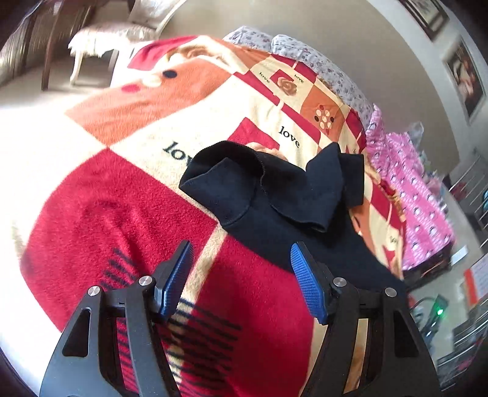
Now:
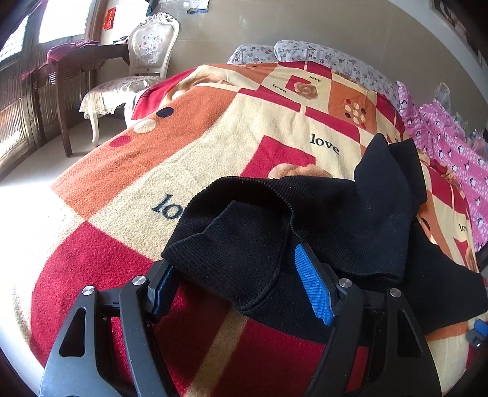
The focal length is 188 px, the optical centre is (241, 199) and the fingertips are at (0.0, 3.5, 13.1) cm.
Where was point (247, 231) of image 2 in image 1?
[232, 178]
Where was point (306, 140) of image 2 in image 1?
[276, 130]
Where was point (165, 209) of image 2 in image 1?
[172, 152]
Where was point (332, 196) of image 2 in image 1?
[288, 173]
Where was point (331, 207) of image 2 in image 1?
[286, 179]
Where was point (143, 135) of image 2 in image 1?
[150, 89]
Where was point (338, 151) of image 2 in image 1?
[299, 145]
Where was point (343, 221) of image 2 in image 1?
[292, 191]
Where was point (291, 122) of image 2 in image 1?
[268, 111]
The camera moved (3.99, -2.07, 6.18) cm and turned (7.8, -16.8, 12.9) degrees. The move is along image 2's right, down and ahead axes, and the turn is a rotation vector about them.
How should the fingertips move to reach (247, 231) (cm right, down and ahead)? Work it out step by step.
In image 1: (232, 178)
Lens distortion: small
Without the rotation = (232, 178) rotated by (-7.8, 16.8, -12.9) degrees = (286, 200)
Shift in x = 286 - 247 = 39 px
Pixels from centre = 286 - 241 = 45 px
Depth = (focal length · move right - pixels from centre · move ahead) / shift = (188 · 3.99 - 45 · 6.18) / 39 = (750.12 - 278.1) / 39 = 472.02 / 39 = 12.1 cm
Right of the camera = (x - centre x) · depth / focal length = (247 - 241) · 12.1 / 188 = 0.4 cm
Down from the camera = (y - centre y) · depth / focal length = (231 - 199) · 12.1 / 188 = 2.1 cm
Offset = (right, down, depth) - fingertips = (0.4, 2.1, 12.1) - (0.0, 3.5, 13.1) = (0.4, -1.4, -1.0) cm
Between the fingers? maybe
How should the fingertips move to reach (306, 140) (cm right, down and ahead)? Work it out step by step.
In image 1: (276, 130)
Lens distortion: too large to triangulate
Estimated depth ≈ 28.4 cm
Right of the camera ≈ 10.7 cm
Down from the camera ≈ -9.6 cm
Offset = (right, down, depth) - fingertips = (10.7, -9.6, 28.4) - (0.0, 3.5, 13.1) = (10.7, -13.1, 15.3) cm
Between the fingers? no
